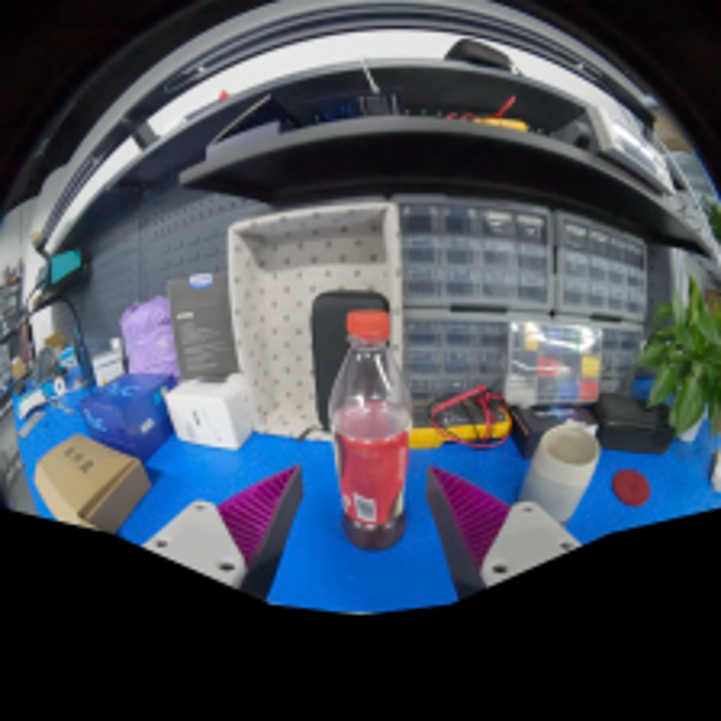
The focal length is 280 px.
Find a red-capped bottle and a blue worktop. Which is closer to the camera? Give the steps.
Red-capped bottle: pixel (371, 436), depth ~ 20.5 cm
Blue worktop: pixel (323, 574), depth ~ 22.7 cm
Depths: 20.5 < 22.7
Closer: red-capped bottle
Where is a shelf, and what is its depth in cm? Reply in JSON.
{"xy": [452, 162], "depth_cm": 34.8}
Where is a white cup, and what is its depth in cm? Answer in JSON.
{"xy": [561, 471], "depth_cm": 20.8}
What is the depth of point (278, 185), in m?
0.45
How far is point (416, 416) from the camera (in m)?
0.45
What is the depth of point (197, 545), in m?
0.06
